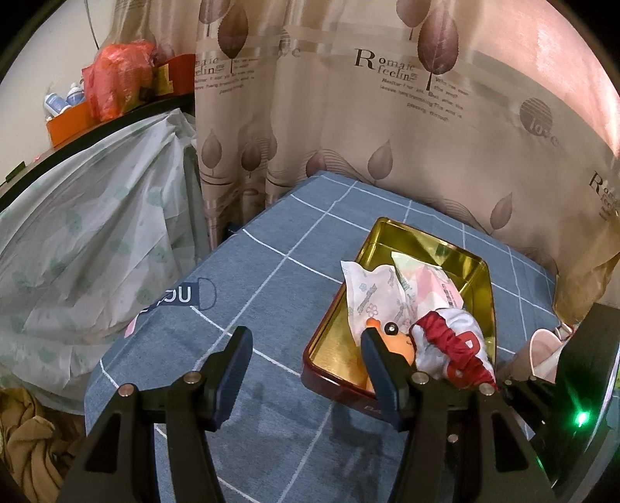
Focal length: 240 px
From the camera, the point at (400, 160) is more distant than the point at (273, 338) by 197mm.
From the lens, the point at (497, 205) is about 369mm away.
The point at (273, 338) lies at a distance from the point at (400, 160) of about 418mm.
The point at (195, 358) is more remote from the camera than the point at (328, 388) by 30mm.
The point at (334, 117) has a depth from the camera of 431mm.
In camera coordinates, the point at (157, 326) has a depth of 214mm.
